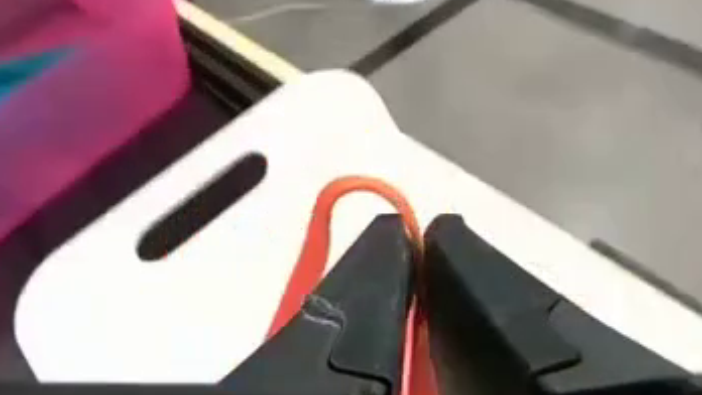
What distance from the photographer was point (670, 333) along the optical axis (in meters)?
0.179

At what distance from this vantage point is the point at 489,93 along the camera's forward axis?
1.529m

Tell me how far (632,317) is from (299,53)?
1655 mm

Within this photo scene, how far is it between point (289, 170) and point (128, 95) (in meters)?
0.147

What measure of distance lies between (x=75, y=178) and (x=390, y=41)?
1451mm

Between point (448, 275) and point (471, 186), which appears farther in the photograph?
point (471, 186)

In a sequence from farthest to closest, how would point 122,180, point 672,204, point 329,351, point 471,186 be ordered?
point 672,204 > point 122,180 > point 471,186 > point 329,351

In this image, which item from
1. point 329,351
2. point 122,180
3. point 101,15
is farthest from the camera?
point 101,15

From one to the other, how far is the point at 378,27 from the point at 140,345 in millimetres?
1643

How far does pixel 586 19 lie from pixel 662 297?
160.7 cm

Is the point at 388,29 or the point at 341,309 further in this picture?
the point at 388,29

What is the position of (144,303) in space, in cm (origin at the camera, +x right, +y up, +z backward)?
(-6.9, -3.5, -22.4)

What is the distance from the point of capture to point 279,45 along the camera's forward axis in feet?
5.954

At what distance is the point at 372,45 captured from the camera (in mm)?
1723

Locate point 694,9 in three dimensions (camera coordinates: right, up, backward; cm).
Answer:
(85.3, 46.7, -157.2)

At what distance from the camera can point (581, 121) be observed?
1.417 m

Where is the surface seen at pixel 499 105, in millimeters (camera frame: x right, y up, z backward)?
(342, 213, -1499)

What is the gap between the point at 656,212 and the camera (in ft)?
4.074

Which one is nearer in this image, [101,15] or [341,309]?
[341,309]

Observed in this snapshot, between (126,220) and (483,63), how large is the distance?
1479 mm

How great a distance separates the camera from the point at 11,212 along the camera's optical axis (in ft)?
1.082

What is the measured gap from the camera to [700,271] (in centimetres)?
115.2

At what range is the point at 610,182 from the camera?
1.305m
